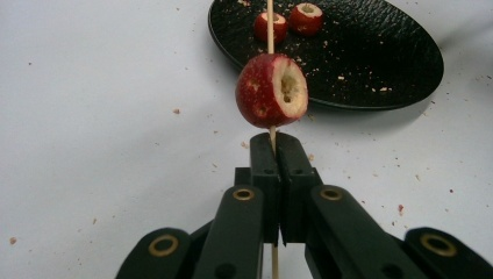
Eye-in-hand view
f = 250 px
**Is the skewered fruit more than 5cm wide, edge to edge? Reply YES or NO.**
NO.

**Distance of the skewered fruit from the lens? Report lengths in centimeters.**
7.9

